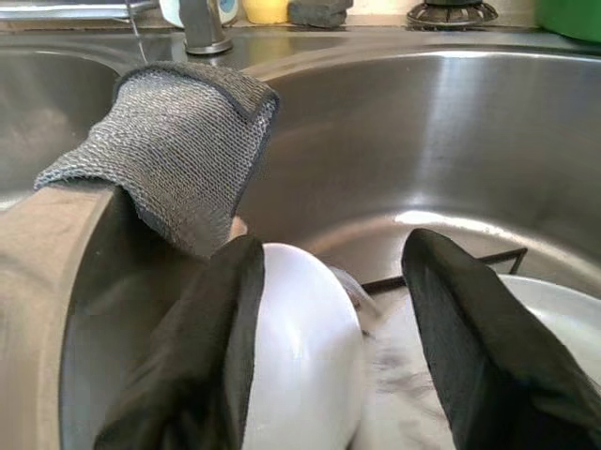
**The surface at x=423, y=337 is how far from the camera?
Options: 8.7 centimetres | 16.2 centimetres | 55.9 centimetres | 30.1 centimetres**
8.7 centimetres

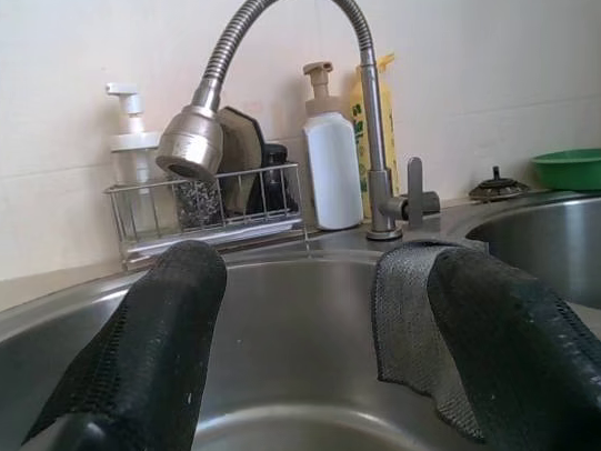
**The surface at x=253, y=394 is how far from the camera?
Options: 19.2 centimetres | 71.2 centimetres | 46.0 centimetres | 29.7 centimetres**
46.0 centimetres

